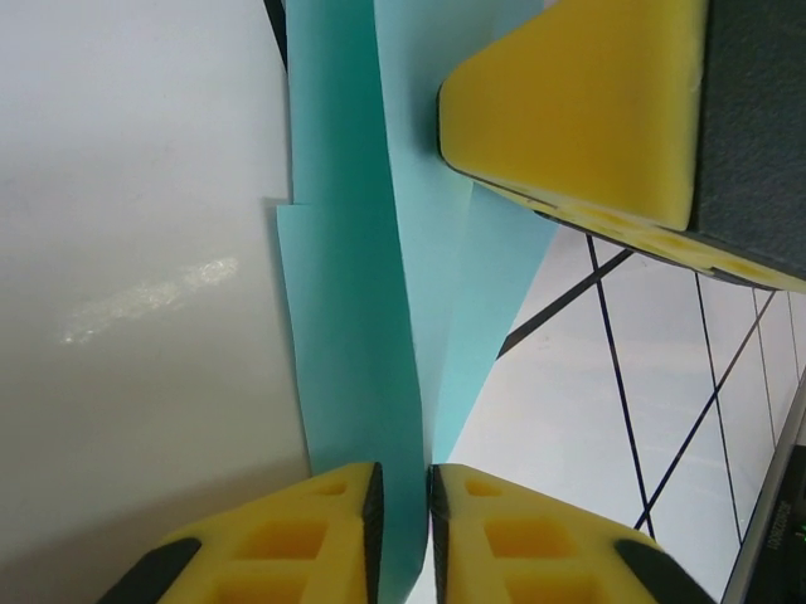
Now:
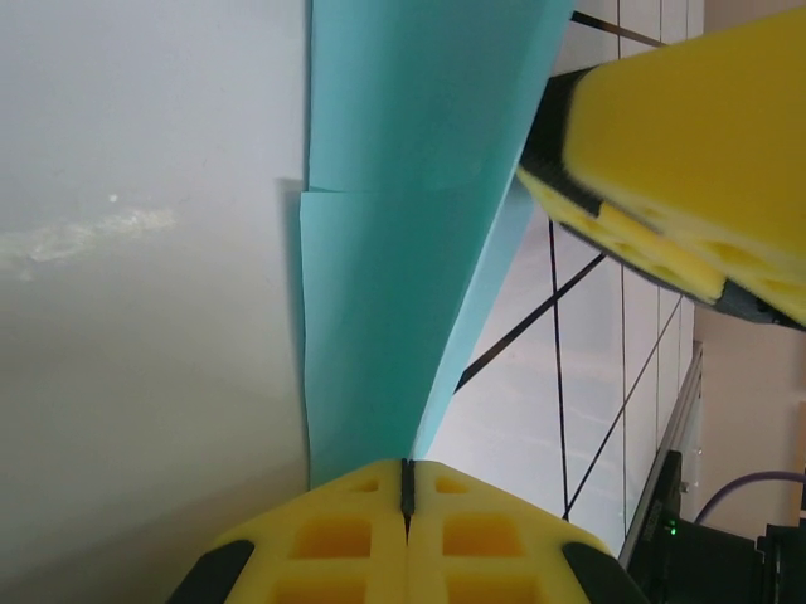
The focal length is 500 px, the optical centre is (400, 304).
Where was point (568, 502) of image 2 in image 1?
[647, 501]
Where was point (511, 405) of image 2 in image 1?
[553, 395]
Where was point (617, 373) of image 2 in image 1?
[698, 358]
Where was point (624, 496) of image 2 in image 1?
[731, 496]
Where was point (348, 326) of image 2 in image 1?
[327, 319]
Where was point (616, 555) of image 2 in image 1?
[731, 564]
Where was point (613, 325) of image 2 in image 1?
[686, 305]
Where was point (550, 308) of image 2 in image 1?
[592, 291]
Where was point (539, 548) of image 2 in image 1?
on the gripper
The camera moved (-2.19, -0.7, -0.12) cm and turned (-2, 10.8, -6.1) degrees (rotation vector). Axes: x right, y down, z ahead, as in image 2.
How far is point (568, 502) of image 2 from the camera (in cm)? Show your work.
Same point in image 1: (647, 501)
Lens distortion: small
Without the rotation = (647, 501) rotated by (2, -10.8, 6.1) degrees = (517, 487)
Shift in x = 517 − 568 = -51 px
Pixels from centre = 517 − 400 = 117 px
Depth = (focal length × move right − pixels from centre × move ahead) / shift = (500 × (-2.19) − 117 × (-0.12)) / (-51) = (-1095 − (-14.04)) / (-51) = -1080.96 / (-51) = 21.2 cm
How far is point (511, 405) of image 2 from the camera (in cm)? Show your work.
Same point in image 1: (553, 395)
Lens distortion: small
Without the rotation = (553, 395) rotated by (2, -10.8, 6.1) degrees = (445, 384)
Shift in x = 445 − 511 = -66 px
Pixels from centre = 445 − 400 = 45 px
Depth = (focal length × move right − pixels from centre × move ahead) / shift = (500 × (-2.19) − 45 × (-0.12)) / (-66) = (-1095 − (-5.4)) / (-66) = -1089.6 / (-66) = 16.5 cm
